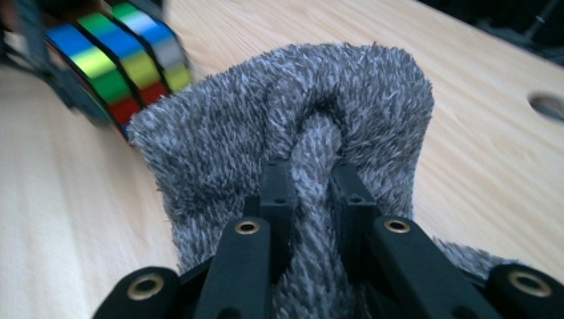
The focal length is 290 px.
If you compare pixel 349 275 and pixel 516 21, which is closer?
pixel 349 275

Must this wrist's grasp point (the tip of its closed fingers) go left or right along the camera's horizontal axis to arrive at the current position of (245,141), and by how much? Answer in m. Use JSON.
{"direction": "left", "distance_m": 0.022}

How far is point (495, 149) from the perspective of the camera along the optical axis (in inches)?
10.07

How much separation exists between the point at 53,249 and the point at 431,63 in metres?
0.401

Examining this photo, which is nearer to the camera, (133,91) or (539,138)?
(133,91)

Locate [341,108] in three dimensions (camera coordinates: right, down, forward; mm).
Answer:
(20, -18, 99)

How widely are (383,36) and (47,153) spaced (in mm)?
389

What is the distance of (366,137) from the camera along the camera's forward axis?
101mm

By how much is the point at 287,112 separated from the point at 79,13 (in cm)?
20.0

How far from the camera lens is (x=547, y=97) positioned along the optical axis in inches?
12.09

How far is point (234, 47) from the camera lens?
1.149 ft

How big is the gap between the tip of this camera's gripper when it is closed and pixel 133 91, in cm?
11.5

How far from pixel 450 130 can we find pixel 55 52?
307 millimetres

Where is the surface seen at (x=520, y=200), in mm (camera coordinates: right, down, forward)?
(186, 32, 223)

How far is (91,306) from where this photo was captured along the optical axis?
16.6 cm

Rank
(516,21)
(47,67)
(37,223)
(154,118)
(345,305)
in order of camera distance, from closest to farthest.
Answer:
1. (345,305)
2. (154,118)
3. (47,67)
4. (37,223)
5. (516,21)

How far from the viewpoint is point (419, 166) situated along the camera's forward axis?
0.241 meters

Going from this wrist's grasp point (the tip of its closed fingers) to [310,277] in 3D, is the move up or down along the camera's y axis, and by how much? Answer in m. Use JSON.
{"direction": "down", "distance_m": 0.025}

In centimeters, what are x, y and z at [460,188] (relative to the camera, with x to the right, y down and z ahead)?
(14.2, 2.3, 22.8)

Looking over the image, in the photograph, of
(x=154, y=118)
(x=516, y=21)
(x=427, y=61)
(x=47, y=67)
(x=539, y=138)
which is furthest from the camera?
(x=516, y=21)

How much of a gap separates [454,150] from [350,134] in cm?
20.1

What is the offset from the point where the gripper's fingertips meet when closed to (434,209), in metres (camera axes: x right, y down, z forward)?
(0.105, 0.031, 0.103)

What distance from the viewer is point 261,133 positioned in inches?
4.14

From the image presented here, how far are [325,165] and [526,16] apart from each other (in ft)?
7.311

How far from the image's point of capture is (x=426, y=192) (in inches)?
8.84

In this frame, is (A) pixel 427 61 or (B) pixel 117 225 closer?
(B) pixel 117 225

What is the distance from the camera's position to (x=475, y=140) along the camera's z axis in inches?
10.32
